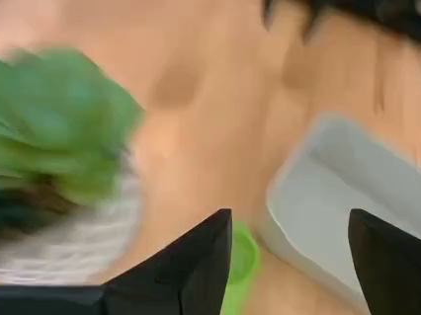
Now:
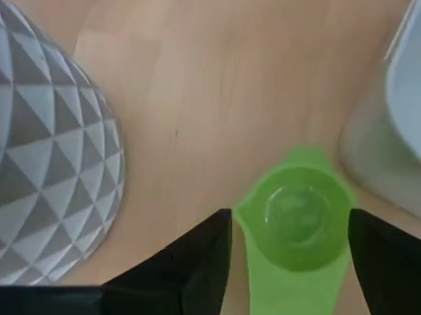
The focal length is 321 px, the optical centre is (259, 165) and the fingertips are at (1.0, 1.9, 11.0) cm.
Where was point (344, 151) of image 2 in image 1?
[256, 224]
